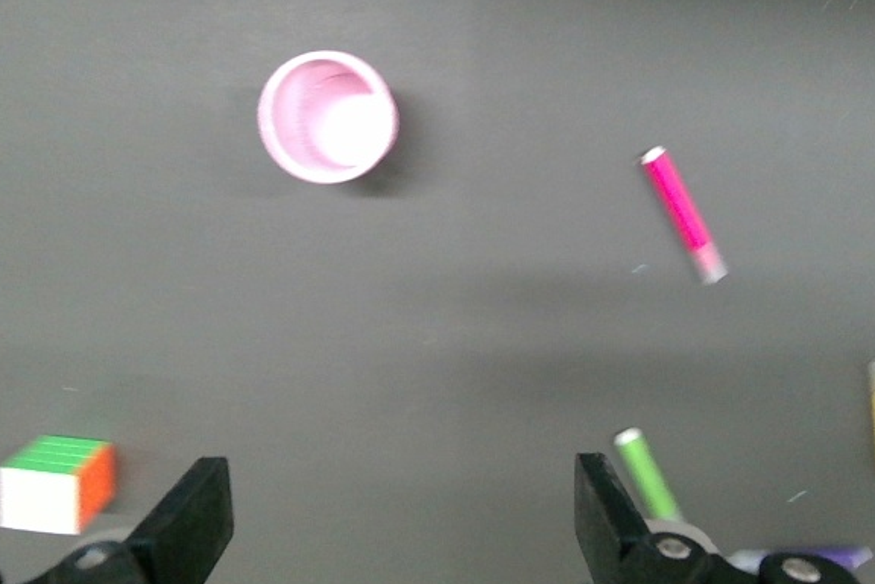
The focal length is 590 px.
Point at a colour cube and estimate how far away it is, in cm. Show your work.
Location: (55, 482)
Edges: (55, 437), (55, 533)
Size in the image = 533 - 437 = 96 px
Real size ~ 8.7 cm
Distance = focal length * real size / size in the image = 590 * 8.7 / 96 = 53.5 cm
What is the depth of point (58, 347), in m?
0.548
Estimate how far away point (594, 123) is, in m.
0.511
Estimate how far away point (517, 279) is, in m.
0.540
